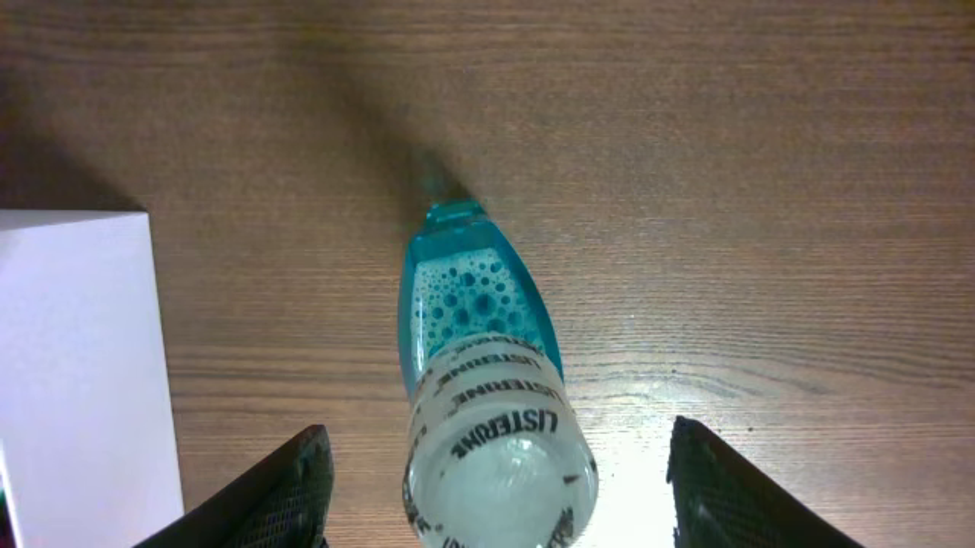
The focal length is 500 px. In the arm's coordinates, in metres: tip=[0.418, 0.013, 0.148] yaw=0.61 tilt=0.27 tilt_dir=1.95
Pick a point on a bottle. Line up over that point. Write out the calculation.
Bottle: pixel (498, 477)
Spot straight below the gripper: (482, 454)
Offset right in the image ≈ 0.002 m
Offset up in the image ≈ 0.007 m, ignoring height (the point only appears below the landing spot because of the viewpoint)
Image right, in the arm's axes = (cos(yaw), sin(yaw)) = (cos(0.61), sin(0.61)) = (0.820, 0.573)
Image up, in the arm's axes = (-sin(yaw), cos(yaw)) = (-0.573, 0.820)
Move = offset right × image right + offset up × image up = 0.002 × (0.820, 0.573) + 0.007 × (-0.573, 0.820) = (-0.002, 0.007) m
Goal = tip + move = (0.418, 0.013) + (-0.002, 0.007) = (0.416, 0.020) m
Distance to move = √((-0.002)² + 0.007²) = 0.007 m
Lined up already (within 0.02 m)? 0.007 < 0.02, so yes
